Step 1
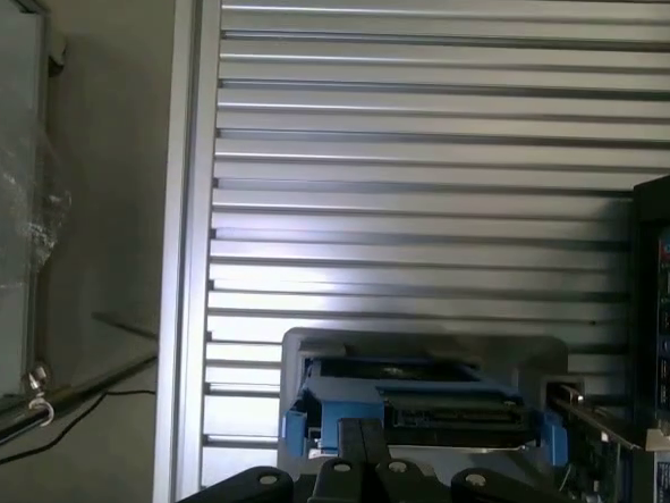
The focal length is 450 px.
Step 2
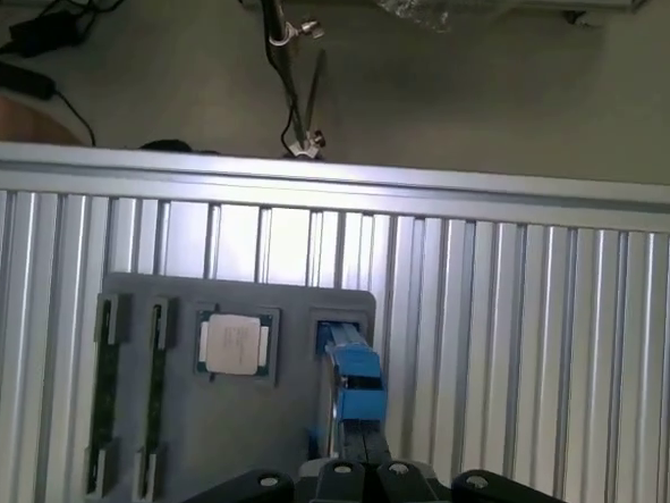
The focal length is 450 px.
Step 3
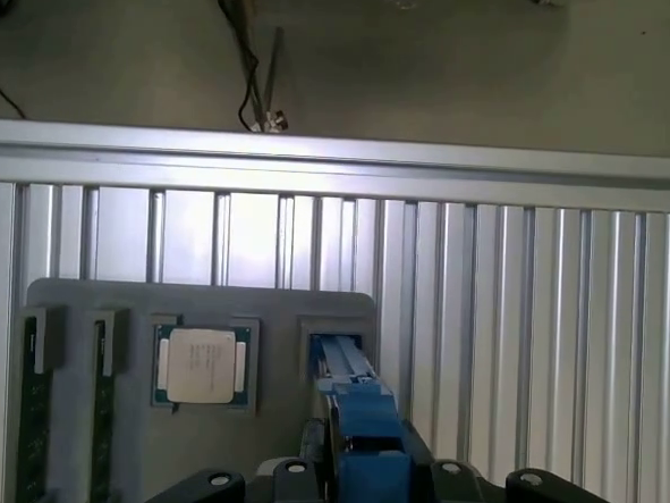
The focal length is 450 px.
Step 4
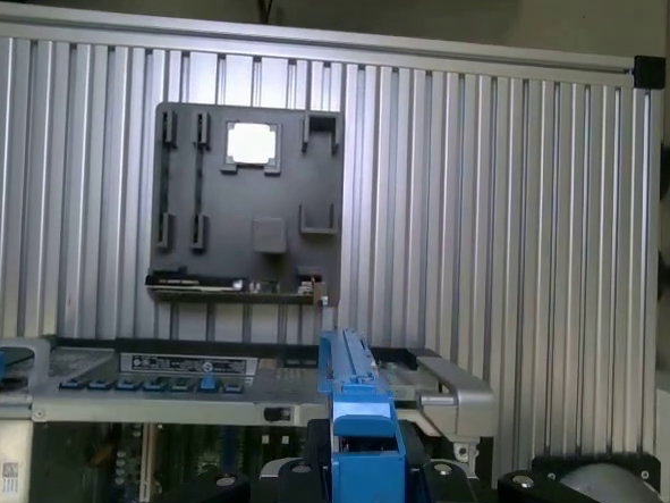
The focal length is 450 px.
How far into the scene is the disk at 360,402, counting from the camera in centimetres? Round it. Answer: Somewhere near 12 centimeters.
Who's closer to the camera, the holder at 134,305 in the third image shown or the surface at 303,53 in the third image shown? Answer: The holder at 134,305 in the third image shown, it seems.
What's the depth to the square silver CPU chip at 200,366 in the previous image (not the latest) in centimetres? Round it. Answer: Roughly 25 centimeters from the viewpoint.
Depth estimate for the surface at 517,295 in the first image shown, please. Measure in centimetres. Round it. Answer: The camera is 34 centimeters from the surface at 517,295 in the first image shown.
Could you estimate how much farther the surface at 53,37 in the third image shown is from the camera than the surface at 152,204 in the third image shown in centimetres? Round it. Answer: Estimated 79 centimeters.
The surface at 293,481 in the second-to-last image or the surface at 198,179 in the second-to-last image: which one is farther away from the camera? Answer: It would be the surface at 198,179 in the second-to-last image.
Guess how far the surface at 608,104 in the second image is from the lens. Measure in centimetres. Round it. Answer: Somewhere near 123 centimeters.
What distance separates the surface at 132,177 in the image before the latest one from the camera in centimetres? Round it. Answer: Close to 27 centimeters.
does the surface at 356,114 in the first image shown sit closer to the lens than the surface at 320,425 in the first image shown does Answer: no
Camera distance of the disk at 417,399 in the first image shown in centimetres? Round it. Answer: The camera is 20 centimeters from the disk at 417,399 in the first image shown.
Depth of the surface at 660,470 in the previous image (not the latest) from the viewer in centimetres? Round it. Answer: I'd estimate 30 centimeters.
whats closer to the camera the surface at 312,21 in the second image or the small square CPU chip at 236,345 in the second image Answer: Looks like the small square CPU chip at 236,345 in the second image.
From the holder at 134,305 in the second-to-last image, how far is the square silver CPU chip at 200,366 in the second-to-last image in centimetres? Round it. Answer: Somewhere around 5 centimeters.
